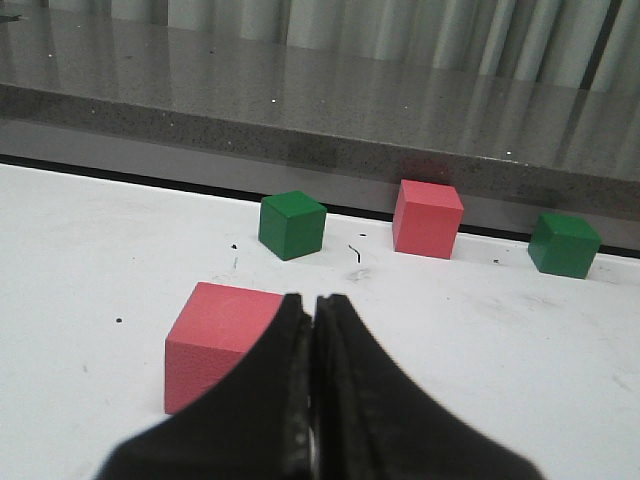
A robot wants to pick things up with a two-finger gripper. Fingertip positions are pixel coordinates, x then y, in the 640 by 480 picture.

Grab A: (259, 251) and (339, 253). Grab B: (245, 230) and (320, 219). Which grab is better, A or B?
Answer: B

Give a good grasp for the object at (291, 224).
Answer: [[252, 226], [328, 231]]

